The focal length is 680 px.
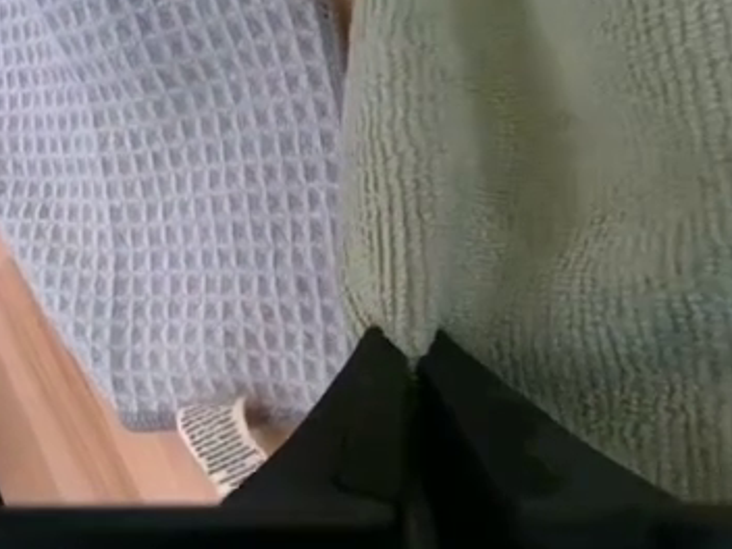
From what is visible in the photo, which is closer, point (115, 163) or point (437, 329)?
point (437, 329)

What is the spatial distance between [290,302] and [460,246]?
2.86 inches

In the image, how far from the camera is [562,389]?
12.4cm

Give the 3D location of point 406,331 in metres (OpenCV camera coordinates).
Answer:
(0.006, 0.009, 0.103)

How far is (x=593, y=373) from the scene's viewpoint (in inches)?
4.83

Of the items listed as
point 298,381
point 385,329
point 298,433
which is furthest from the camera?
point 298,381

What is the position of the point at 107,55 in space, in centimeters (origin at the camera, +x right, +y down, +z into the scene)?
(-7.2, -6.1, 18.5)

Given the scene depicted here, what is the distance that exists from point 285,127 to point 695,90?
95 mm

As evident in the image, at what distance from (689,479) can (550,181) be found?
0.194 ft

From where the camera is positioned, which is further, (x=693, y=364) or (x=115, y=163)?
(x=115, y=163)

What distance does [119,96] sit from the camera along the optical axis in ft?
0.627

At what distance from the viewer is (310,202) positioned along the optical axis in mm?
171

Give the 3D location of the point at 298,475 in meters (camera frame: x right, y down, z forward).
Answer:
(-0.006, 0.018, 0.062)

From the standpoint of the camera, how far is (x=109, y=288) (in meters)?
0.207

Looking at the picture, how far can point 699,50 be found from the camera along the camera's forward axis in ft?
0.379

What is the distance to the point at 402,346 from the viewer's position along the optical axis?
9.8 centimetres

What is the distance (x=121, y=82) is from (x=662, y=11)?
14.0 cm

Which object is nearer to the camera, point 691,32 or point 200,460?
point 691,32

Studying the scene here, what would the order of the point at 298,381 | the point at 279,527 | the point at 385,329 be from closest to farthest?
1. the point at 279,527
2. the point at 385,329
3. the point at 298,381

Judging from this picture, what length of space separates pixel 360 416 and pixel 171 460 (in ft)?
0.543

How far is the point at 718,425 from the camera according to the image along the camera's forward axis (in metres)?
0.121

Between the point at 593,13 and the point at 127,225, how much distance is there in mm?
142

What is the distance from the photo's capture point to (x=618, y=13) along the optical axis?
0.122 m
